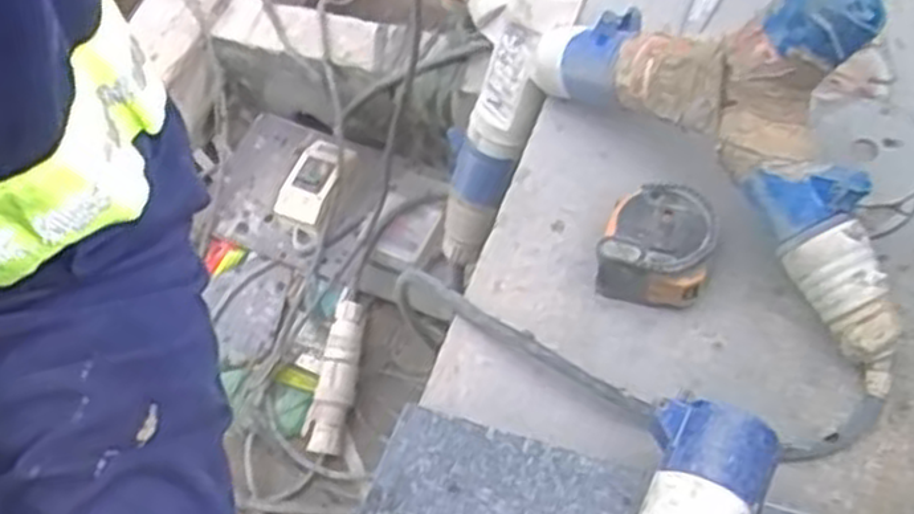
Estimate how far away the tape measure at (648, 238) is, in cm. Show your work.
Edges: (655, 183), (655, 308)
True size ≈ 7.6 cm
Apparent size = 308 - 183 = 125 px
Focal length ≈ 960 px
Depth = focal length * true size / apparent size = 960 * 7.6 / 125 = 58.4 cm
